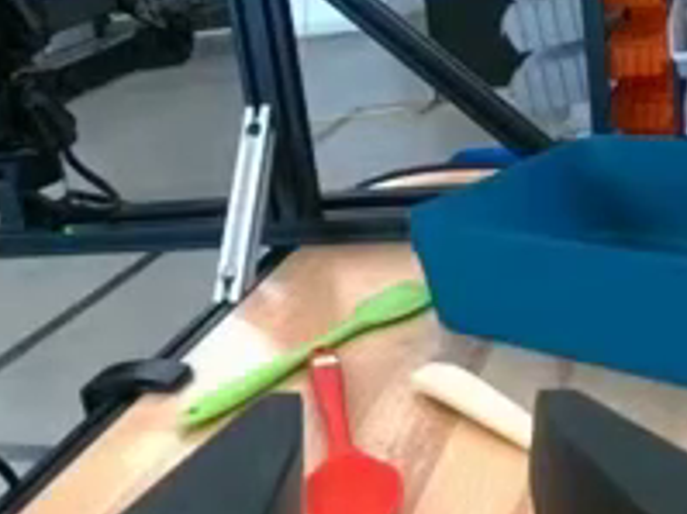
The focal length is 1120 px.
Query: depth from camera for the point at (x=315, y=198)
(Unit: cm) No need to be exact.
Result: about 83 centimetres
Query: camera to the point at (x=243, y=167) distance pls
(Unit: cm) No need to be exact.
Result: about 79 centimetres
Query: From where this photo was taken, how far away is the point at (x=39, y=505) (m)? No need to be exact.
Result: about 0.51 metres
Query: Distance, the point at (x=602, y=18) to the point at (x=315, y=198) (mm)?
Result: about 2080 millimetres
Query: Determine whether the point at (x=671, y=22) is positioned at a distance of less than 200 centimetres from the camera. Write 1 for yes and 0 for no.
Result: 0
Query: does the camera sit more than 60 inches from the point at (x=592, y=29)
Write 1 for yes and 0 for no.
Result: 1
